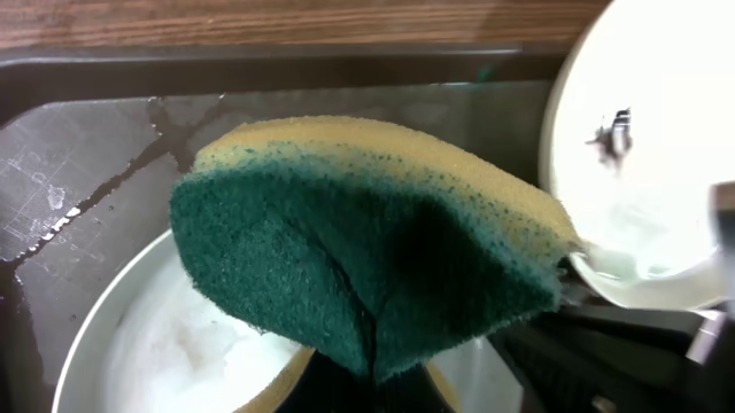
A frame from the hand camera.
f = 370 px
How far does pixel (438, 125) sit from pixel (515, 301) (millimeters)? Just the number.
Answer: 130
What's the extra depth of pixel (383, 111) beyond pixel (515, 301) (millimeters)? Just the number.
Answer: 110
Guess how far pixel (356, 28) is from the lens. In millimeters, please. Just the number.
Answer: 169
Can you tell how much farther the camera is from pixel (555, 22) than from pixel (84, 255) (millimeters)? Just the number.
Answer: 53
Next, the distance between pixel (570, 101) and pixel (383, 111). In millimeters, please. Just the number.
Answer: 90
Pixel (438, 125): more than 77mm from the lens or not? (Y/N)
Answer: Y
